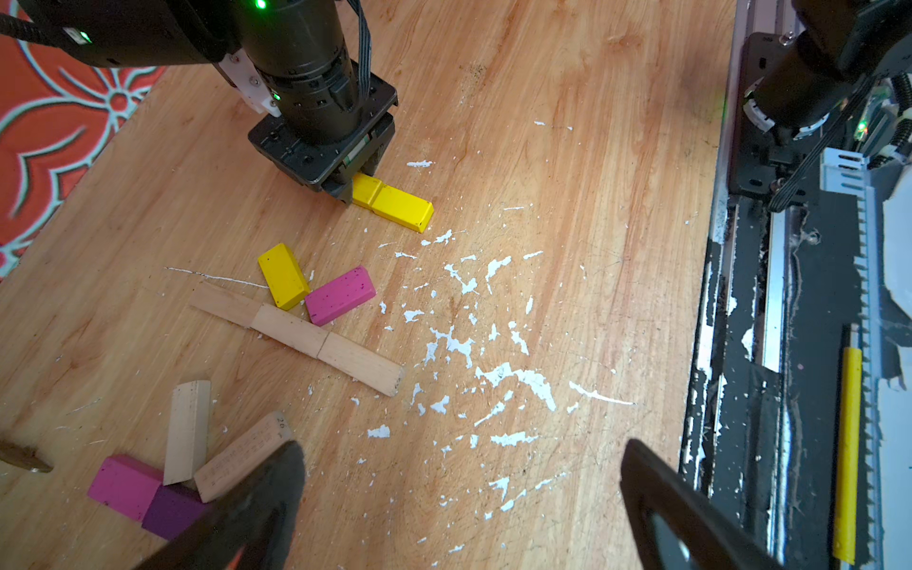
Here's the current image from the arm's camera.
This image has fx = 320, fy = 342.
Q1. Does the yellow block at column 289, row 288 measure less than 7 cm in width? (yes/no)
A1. Yes

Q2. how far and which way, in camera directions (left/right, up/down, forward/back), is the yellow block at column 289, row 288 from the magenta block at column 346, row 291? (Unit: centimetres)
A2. left 5.9 / up 0.3 / forward 0.9

